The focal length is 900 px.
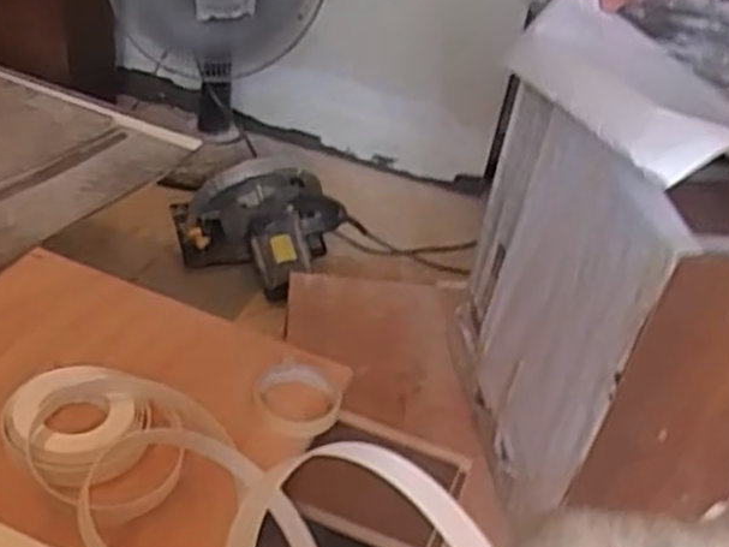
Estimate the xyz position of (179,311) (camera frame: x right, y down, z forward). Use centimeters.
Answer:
(-20.5, 4.3, 97.3)

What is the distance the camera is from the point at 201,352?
908mm

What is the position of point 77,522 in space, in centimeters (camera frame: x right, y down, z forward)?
(-23.7, 20.5, 70.5)

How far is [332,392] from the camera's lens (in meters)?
0.896

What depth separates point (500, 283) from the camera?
46.08 inches

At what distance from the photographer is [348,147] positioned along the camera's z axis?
199.1 cm

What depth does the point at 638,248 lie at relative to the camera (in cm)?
83.9

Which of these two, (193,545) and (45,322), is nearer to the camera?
(193,545)

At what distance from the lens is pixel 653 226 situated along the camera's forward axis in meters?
0.813

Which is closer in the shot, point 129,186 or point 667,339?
point 667,339

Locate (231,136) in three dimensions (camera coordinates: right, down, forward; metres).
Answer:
(-0.283, -0.283, 1.891)

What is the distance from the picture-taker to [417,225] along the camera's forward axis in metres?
1.804

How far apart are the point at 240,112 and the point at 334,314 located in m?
0.762

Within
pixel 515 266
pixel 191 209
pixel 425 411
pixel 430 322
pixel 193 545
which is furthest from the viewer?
pixel 191 209

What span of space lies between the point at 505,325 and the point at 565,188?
22.6 cm

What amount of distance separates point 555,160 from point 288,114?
1079 mm

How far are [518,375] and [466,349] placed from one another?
191mm

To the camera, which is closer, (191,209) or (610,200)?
(610,200)

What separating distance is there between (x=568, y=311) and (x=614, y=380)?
0.419ft

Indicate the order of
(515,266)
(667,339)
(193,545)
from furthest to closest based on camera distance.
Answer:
(515,266), (667,339), (193,545)

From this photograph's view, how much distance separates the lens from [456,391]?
4.097ft

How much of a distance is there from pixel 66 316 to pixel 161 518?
29.2cm

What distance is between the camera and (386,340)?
53.33 inches
